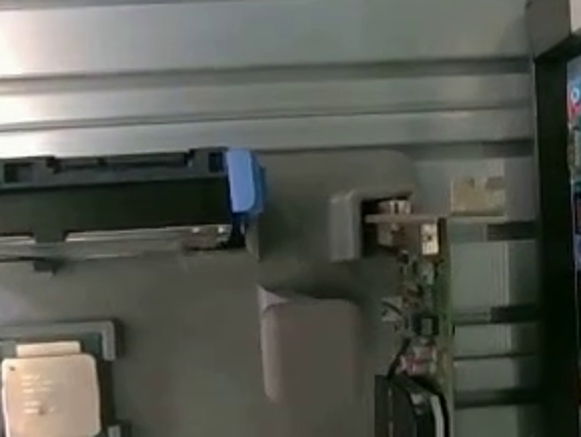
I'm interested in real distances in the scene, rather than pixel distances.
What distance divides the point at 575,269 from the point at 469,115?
0.088 meters

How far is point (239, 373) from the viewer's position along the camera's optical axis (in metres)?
0.363

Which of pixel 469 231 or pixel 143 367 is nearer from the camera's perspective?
pixel 143 367

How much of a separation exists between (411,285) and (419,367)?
1.45 inches

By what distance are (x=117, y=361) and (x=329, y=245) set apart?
0.368 feet

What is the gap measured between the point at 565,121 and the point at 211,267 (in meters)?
0.175

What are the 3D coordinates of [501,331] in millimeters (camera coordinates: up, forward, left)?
(-55, 385, -102)

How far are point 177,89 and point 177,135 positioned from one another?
22 millimetres

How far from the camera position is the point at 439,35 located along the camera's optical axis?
0.389m

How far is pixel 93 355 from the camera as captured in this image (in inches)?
13.52

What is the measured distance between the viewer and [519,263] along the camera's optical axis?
387mm

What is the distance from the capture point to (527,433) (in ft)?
1.257

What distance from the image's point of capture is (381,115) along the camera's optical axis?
1.266 feet

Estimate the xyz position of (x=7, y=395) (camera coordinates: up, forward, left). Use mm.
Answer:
(-79, 339, 126)

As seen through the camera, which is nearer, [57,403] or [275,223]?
[57,403]

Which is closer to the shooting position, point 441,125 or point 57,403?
point 57,403

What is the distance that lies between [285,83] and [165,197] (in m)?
0.177

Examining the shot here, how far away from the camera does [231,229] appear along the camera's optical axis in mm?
230

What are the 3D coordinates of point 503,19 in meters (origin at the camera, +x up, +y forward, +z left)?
(0.095, 0.392, -0.102)

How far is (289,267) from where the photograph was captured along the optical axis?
1.207 feet

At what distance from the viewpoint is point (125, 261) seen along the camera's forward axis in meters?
0.361
